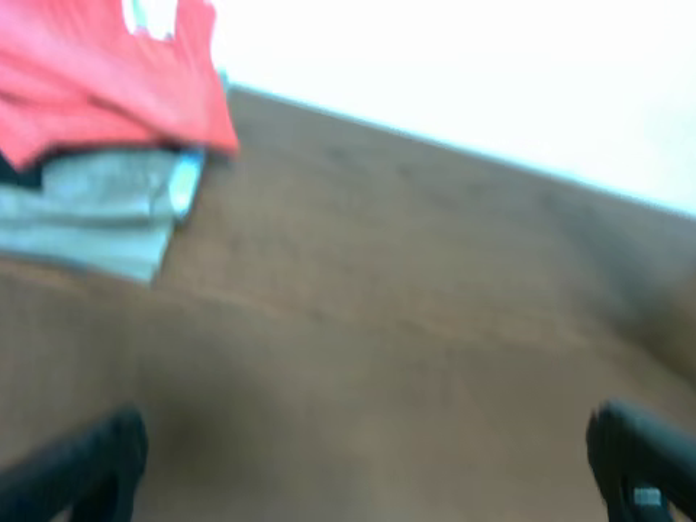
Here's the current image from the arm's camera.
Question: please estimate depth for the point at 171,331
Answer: 33.3 centimetres

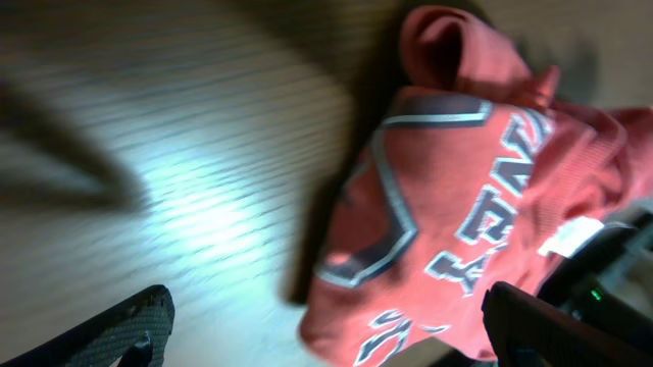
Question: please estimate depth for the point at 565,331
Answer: 6.5 centimetres

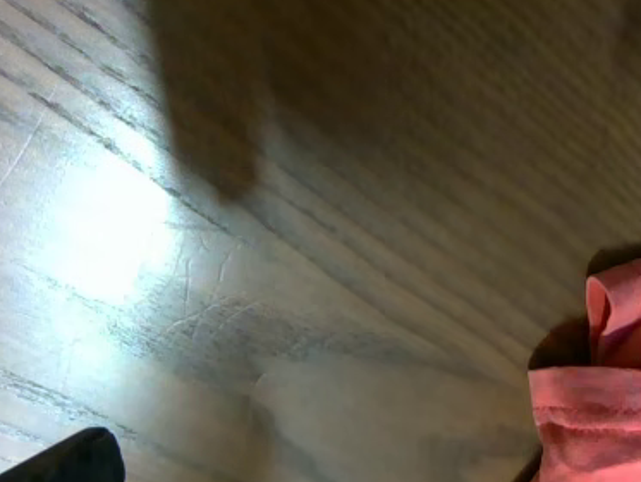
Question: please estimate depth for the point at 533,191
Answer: 14.8 centimetres

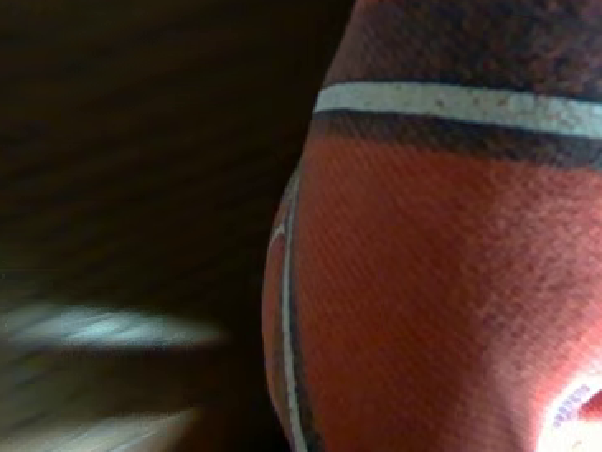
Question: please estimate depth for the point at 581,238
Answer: 6.1 centimetres

